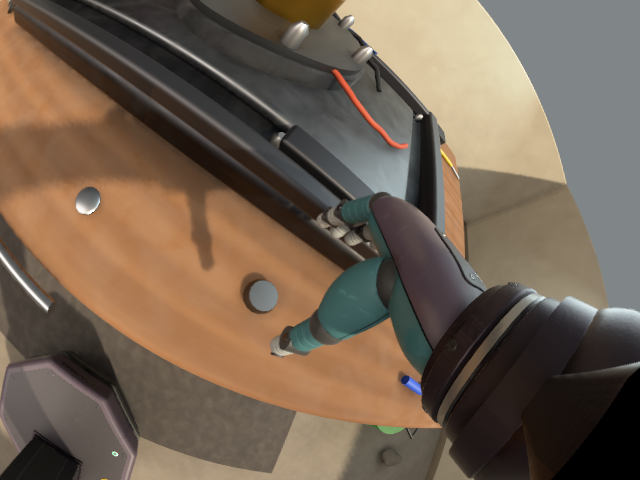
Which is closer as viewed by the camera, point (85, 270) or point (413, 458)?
point (85, 270)

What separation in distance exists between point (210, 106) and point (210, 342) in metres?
0.236

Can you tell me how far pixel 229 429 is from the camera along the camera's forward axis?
0.758 meters

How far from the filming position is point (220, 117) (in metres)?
0.199

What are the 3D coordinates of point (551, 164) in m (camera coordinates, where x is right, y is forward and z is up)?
(2.510, 1.670, 0.819)

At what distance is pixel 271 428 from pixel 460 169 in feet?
9.238

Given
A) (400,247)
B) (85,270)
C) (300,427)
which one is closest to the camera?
(400,247)

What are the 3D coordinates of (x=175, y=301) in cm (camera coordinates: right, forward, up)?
(-14.4, 20.6, -6.1)

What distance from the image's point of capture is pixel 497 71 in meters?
1.323

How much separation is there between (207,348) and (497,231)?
10.227 feet

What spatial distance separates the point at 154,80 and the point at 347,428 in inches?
61.84

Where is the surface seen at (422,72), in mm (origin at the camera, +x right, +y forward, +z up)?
(909, 1651, 1485)

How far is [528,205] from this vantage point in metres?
2.108

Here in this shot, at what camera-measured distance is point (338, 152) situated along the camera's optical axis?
301 mm

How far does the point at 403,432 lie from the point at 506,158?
8.930 feet

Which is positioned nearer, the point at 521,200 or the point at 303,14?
the point at 303,14

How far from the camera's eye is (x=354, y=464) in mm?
1012

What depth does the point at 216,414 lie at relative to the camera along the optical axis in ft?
2.481

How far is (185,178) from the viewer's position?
0.246 m

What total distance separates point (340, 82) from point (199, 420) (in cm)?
117.1

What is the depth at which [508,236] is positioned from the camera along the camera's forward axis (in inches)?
86.36

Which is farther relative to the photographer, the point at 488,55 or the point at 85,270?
the point at 488,55

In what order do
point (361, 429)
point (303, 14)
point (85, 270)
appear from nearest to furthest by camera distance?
point (85, 270)
point (303, 14)
point (361, 429)
